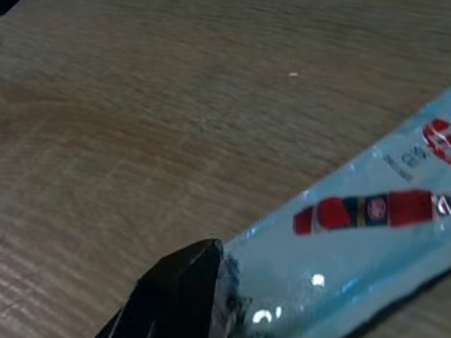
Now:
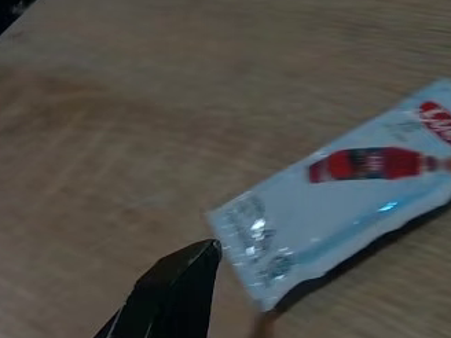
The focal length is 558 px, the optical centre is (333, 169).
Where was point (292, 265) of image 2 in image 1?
moved
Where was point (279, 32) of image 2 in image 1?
[257, 34]
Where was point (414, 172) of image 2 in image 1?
moved
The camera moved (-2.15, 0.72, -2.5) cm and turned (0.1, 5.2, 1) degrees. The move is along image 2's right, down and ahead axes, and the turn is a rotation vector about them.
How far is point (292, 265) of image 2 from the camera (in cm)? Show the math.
In image 1: it moved, so can't triangulate
Estimated depth ≈ 13.6 cm
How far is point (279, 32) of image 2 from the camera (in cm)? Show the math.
In image 1: (257, 34)
Lens distortion: small
Without the rotation = (257, 34) rotated by (-0.1, -5.2, -1) degrees = (202, 35)
Shift in x = 202 - 279 = -77 px
Pixels from centre = 202 - 333 = -131 px
Depth = (focal length × move right - pixels from centre × move ahead) / shift = (558 × (-2.15) - (-131) × (-2.5)) / (-77) = (-1199.7 - 327.5) / (-77) = -1527.2 / (-77) = 19.8 cm
